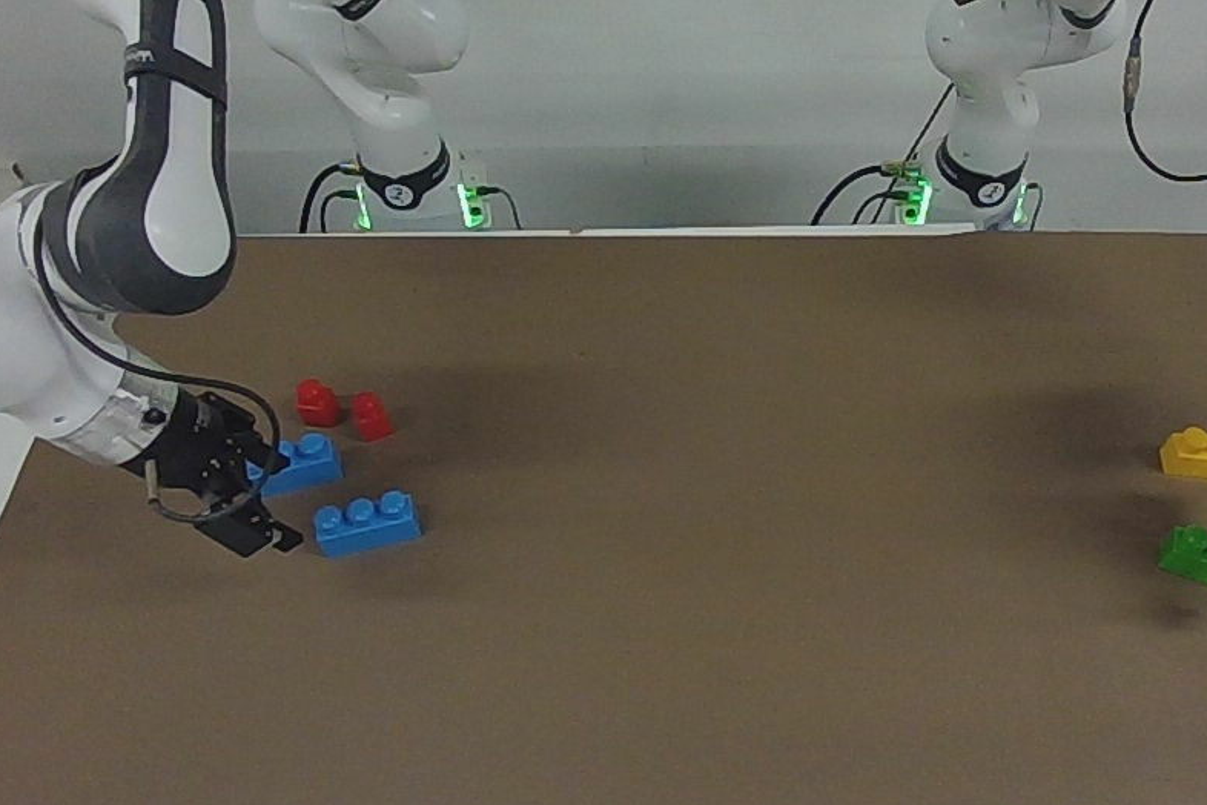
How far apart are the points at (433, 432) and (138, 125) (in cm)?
48.6
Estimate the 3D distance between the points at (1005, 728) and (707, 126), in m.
1.338
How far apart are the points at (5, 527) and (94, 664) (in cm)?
20.3
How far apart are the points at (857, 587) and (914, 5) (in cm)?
115.6
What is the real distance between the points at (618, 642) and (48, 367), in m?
0.523
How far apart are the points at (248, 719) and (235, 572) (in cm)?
15.7
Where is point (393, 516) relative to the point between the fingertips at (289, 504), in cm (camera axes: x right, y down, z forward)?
6.8, 2.0, 8.5
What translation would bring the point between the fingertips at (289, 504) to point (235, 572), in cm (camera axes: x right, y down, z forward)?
-9.3, 7.7, 8.9
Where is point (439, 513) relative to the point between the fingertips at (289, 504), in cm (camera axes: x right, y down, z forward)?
10.0, 2.2, 13.3
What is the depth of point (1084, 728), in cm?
87.7
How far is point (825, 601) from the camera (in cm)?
94.6
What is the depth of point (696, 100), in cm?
181.7
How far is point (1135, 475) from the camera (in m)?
1.035
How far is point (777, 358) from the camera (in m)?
1.131
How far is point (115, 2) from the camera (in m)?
0.646
